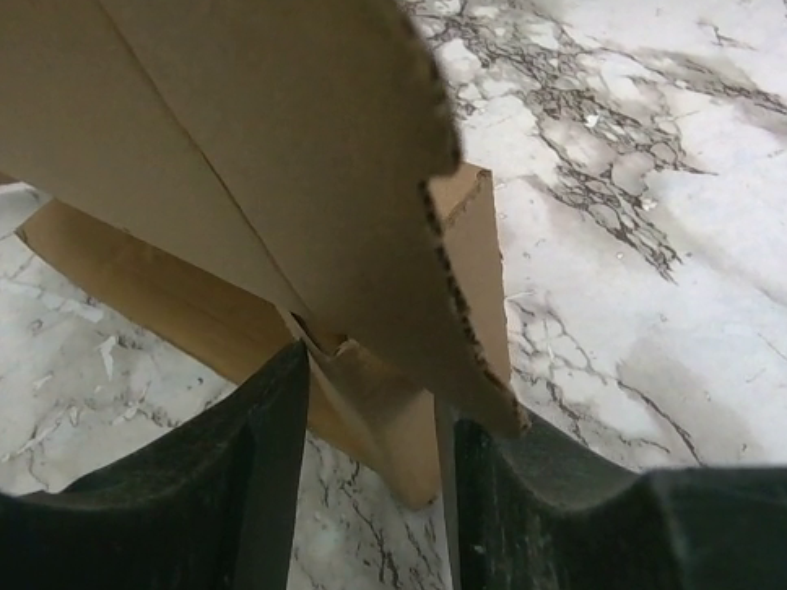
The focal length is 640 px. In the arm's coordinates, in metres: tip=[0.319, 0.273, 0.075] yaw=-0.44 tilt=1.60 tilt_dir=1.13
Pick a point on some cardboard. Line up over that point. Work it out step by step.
Cardboard: at (127, 44)
Where the gripper would land: (404, 468)
Offset right in the image ≈ -0.014 m
Offset up in the image ≈ -0.014 m (measured parallel to the ground, though from here the point appears above the landing spot)
Image right, in the arm's axes = (cos(yaw), sin(yaw)) = (cos(-0.44), sin(-0.44)) = (0.905, -0.426)
Image up, in the arm's axes = (-sin(yaw), cos(yaw)) = (0.426, 0.905)
Move = offset right × image right + offset up × image up = -0.014 × (0.905, -0.426) + (-0.014) × (0.426, 0.905) = (-0.019, -0.007) m
Goal = tip + move = (0.319, 0.273) + (-0.019, -0.007) = (0.300, 0.266) m
Distance to move = √((-0.019)² + (-0.007)²) = 0.02025 m
Lined up before the move (within 0.02 m)? 0.02025 ≥ 0.02, so no
